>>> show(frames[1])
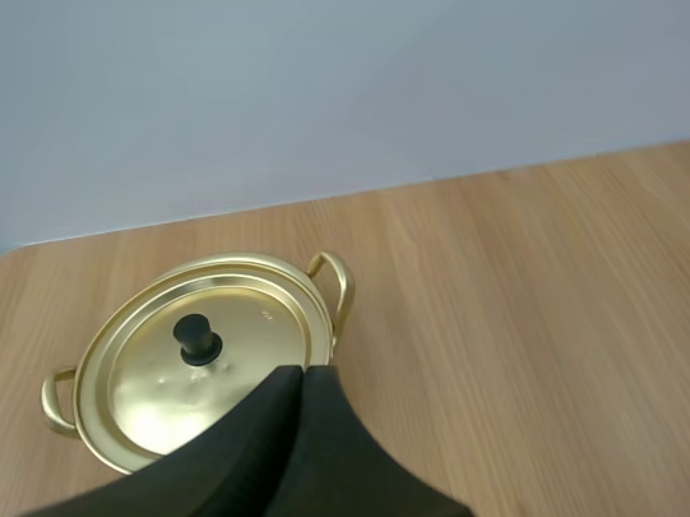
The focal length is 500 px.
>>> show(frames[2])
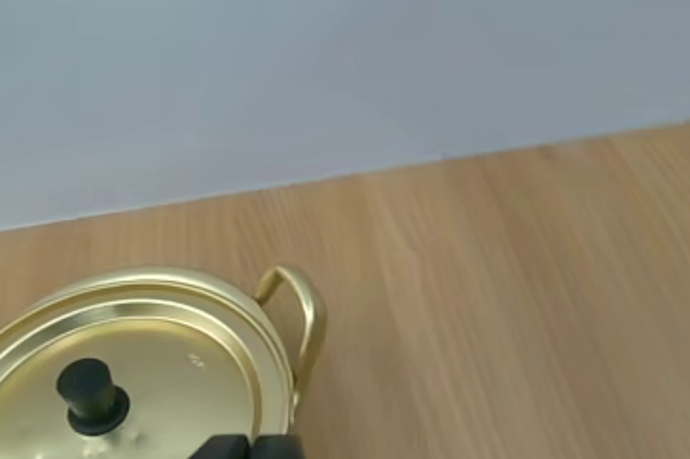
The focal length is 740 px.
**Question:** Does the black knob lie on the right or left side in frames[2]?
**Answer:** Left.

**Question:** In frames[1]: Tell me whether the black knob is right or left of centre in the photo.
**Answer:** Left.

